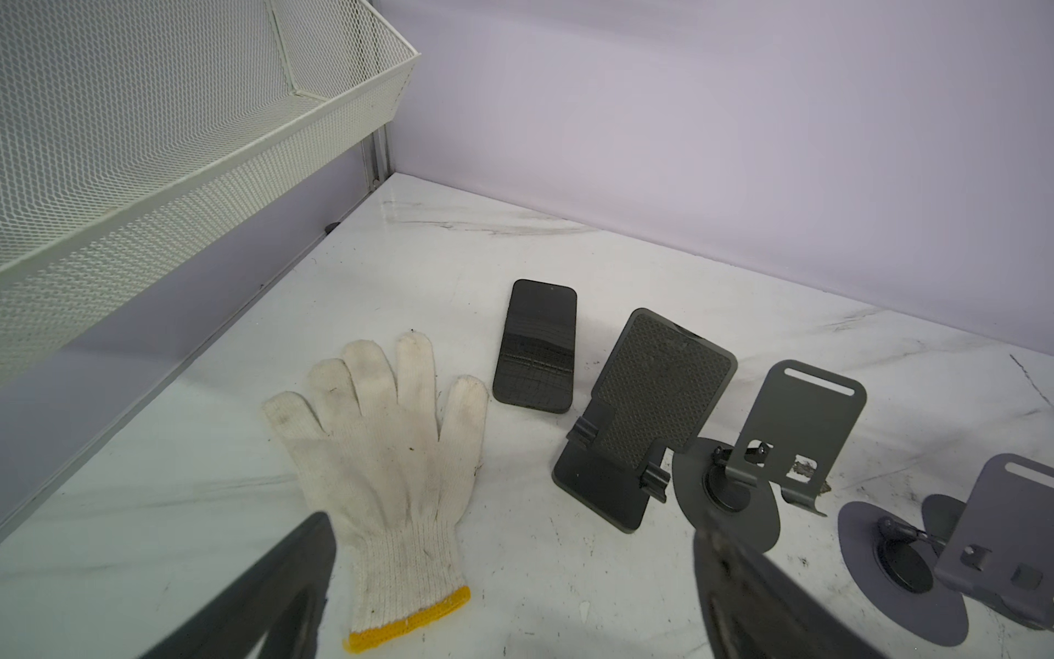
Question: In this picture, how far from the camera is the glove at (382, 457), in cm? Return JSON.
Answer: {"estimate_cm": 27.3}

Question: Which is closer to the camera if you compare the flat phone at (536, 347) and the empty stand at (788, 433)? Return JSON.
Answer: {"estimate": "empty stand"}

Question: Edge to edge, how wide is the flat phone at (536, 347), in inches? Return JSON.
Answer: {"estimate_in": 2.9}

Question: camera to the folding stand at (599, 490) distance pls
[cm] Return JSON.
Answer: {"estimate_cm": 27.8}

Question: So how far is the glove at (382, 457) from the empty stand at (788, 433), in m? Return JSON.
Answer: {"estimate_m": 0.279}

